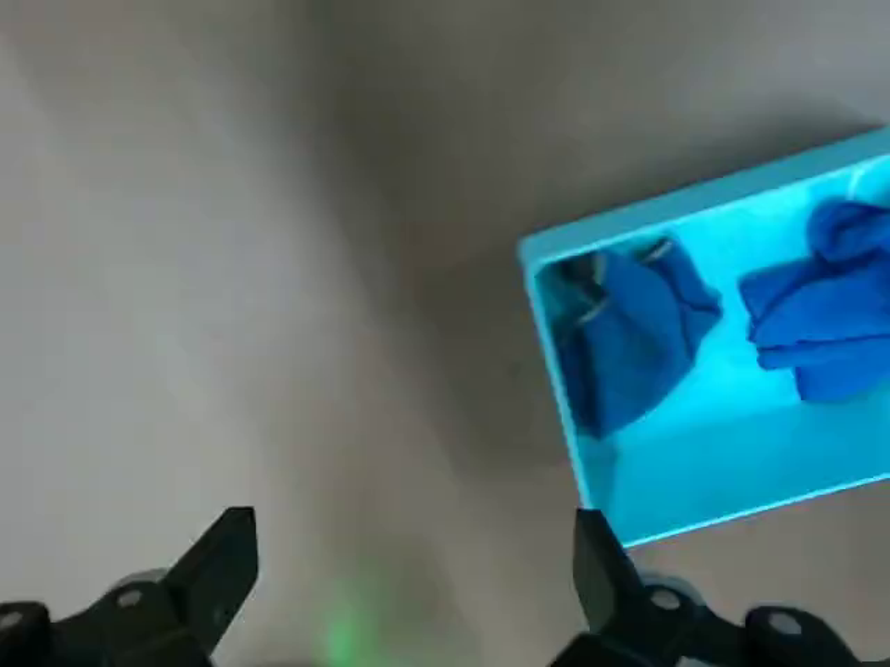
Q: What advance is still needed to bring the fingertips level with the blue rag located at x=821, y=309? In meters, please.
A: Approx. 0.27 m
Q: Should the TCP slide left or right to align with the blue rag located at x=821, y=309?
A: Right
